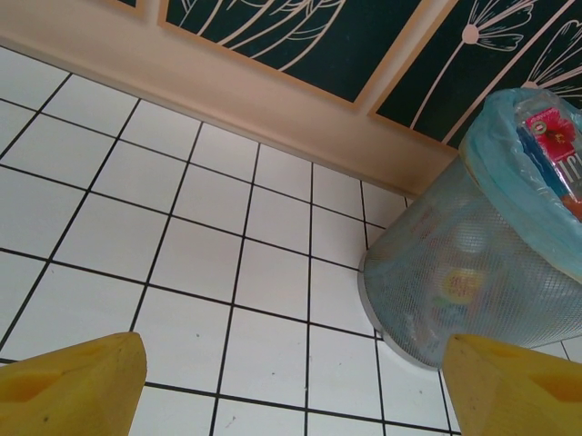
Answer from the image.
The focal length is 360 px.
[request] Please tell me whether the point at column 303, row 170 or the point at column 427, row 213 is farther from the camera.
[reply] The point at column 303, row 170
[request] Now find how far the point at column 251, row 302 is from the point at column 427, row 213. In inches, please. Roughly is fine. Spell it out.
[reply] Nine inches
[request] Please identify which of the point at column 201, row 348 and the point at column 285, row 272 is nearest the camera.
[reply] The point at column 201, row 348
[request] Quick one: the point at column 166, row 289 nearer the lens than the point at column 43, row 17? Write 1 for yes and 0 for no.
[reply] 1
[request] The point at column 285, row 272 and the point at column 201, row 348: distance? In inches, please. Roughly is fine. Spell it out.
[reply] Six inches
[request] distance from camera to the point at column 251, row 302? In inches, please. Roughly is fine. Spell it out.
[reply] Seventeen inches
